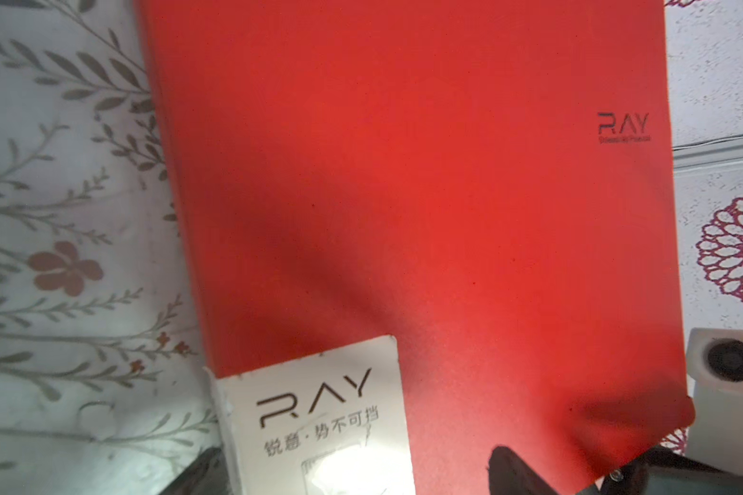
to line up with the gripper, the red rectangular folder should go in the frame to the left.
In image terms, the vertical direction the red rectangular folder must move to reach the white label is down.
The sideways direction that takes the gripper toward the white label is left.
